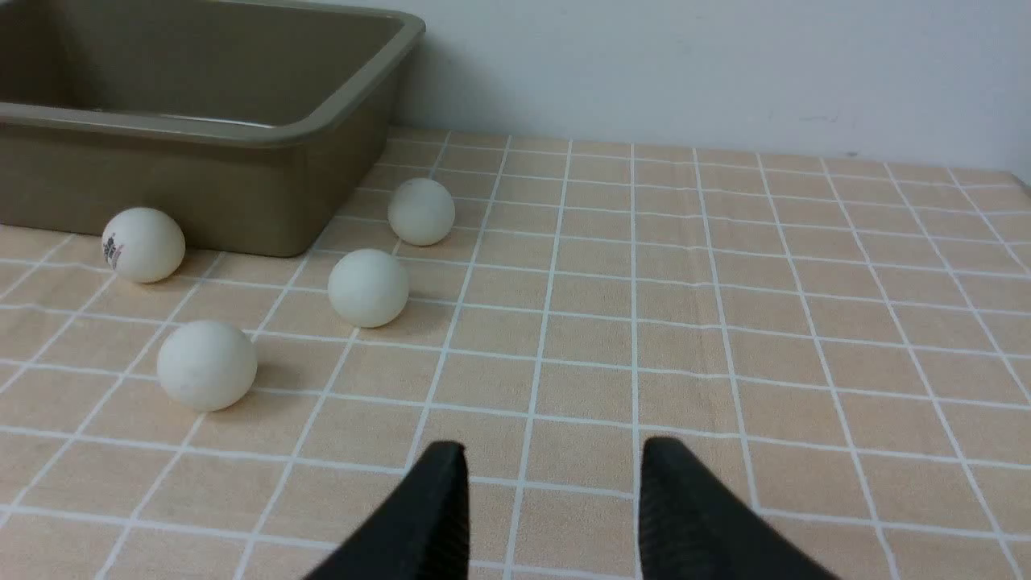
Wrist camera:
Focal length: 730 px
teleop here, will the ball at (209,355) fit between the pads at 20mm open?
A) Yes
B) No
B
what is distance of the ball at (209,355) to the camera
A) 3013mm
B) 662mm
C) 1413mm
D) 310mm
D
